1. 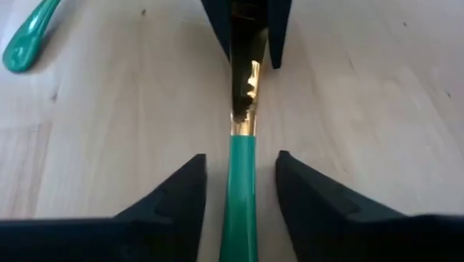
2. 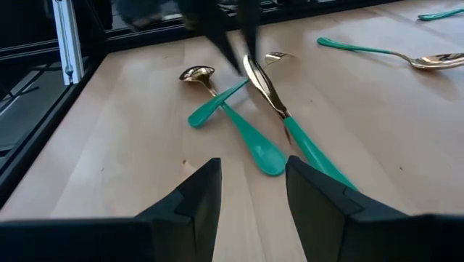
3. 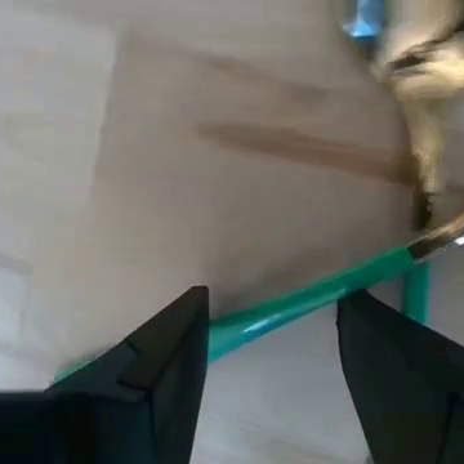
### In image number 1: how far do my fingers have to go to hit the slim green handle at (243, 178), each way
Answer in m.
left 0.001 m, down 0.000 m, back 0.008 m

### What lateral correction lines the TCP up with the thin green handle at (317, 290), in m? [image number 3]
right 0.009 m

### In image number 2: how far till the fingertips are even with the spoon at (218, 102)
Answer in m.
about 0.140 m

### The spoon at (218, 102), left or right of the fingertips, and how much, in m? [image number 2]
left 0.024 m

